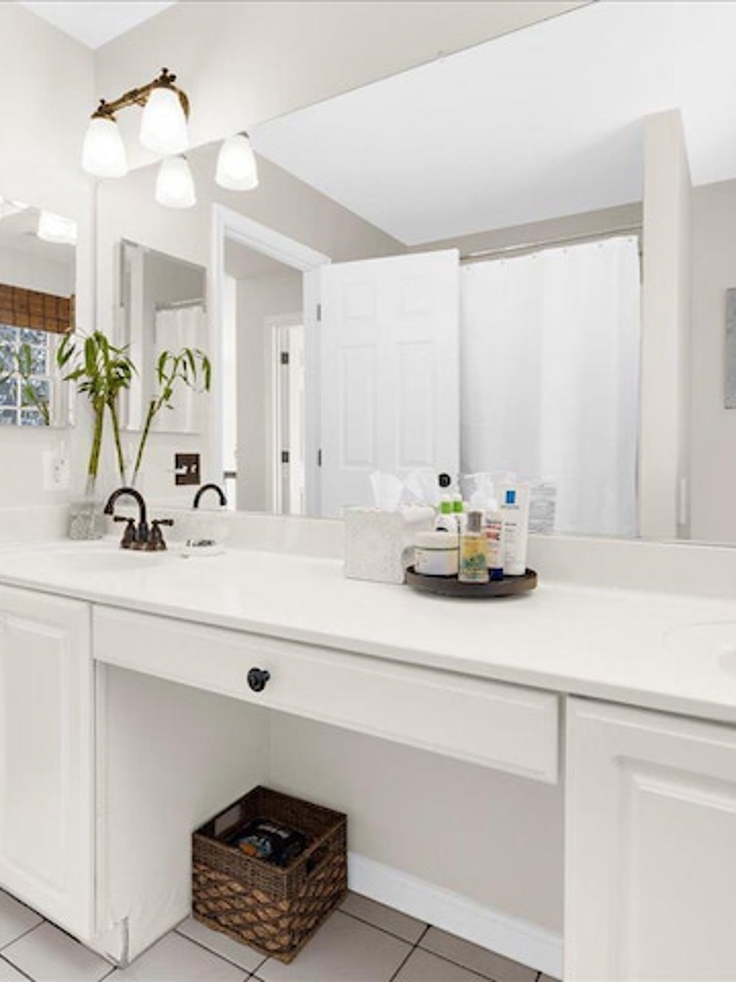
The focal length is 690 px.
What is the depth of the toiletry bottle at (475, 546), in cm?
127.5
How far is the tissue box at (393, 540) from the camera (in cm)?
145.6
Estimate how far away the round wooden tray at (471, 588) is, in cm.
126.4
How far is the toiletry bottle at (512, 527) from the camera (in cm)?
132.5
